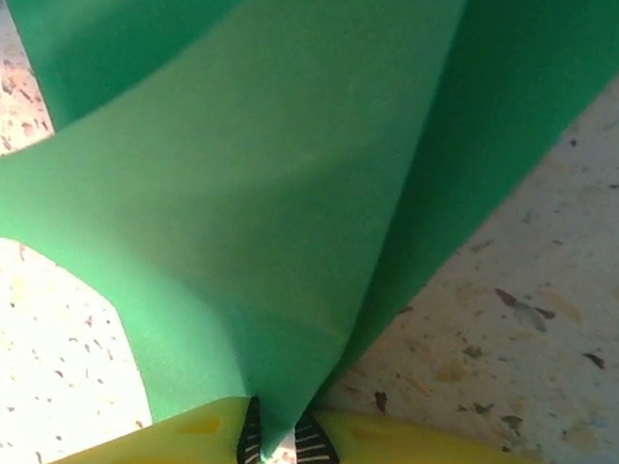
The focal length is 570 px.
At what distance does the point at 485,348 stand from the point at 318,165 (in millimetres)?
31

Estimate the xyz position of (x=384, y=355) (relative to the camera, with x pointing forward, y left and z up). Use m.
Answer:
(0.080, -0.010, -0.017)

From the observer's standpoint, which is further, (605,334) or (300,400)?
(300,400)

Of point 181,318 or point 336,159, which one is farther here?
point 181,318

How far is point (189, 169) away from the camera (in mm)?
80

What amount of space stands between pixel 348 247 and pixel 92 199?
4.5 centimetres

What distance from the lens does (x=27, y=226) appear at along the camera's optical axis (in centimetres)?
10.5

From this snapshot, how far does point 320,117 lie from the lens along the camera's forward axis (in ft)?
0.222

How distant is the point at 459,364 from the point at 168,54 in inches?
2.21

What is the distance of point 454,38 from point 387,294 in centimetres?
3.3

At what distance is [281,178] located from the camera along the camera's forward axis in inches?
2.89

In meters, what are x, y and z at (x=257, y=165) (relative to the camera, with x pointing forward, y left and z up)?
(0.074, 0.007, 0.009)

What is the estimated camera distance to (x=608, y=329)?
0.211 ft

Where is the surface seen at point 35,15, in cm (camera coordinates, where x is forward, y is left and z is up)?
(8.7, 4.3, 3.4)

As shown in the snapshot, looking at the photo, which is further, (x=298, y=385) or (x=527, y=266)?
(x=298, y=385)

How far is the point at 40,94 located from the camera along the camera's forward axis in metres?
0.094

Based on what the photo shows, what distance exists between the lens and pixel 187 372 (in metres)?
0.100

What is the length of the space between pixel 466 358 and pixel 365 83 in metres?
0.037

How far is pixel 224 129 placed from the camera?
0.075 meters

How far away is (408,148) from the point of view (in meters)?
0.065

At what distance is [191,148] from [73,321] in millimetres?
55
